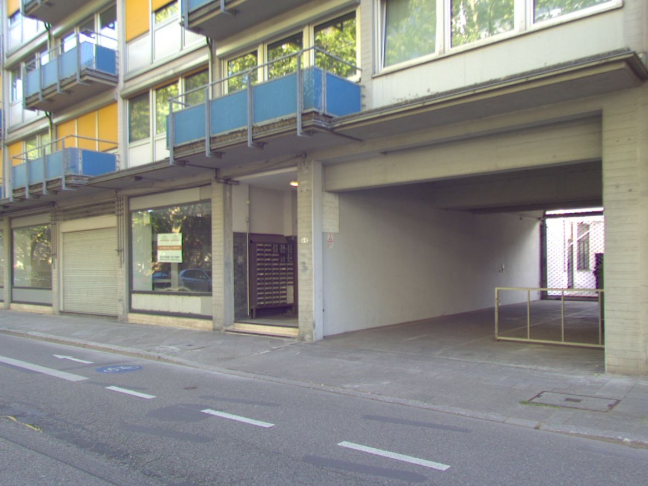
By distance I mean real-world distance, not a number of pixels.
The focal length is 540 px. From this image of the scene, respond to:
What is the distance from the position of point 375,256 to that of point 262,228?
2899 mm

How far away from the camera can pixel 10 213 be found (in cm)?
1910

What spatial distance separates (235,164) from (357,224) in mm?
2855

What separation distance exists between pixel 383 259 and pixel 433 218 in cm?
266

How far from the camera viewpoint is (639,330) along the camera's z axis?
7.05 m

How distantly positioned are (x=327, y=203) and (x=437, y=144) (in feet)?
8.17

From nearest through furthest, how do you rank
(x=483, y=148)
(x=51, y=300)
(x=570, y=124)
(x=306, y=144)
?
(x=570, y=124), (x=483, y=148), (x=306, y=144), (x=51, y=300)

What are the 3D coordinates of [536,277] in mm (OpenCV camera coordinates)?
(7760, 1239, 20632)

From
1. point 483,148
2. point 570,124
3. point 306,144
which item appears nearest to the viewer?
point 570,124

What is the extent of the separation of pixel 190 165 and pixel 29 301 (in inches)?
419

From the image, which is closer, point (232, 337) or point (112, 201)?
point (232, 337)

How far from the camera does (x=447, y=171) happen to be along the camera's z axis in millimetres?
9272

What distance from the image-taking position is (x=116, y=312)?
1476 centimetres

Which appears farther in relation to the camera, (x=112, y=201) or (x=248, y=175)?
(x=112, y=201)

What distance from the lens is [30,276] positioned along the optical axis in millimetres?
19878

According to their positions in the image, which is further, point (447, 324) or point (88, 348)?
point (447, 324)

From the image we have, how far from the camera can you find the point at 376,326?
12.1 metres

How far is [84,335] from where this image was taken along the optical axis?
1222 cm

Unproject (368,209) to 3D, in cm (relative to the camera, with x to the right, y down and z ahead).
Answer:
(95, -71, 1202)

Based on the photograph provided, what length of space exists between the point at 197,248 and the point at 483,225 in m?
10.8

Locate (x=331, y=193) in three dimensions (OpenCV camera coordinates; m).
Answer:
(0.13, -0.96, 11.00)

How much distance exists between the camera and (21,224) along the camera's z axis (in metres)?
18.8

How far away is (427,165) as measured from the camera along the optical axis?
9.53m
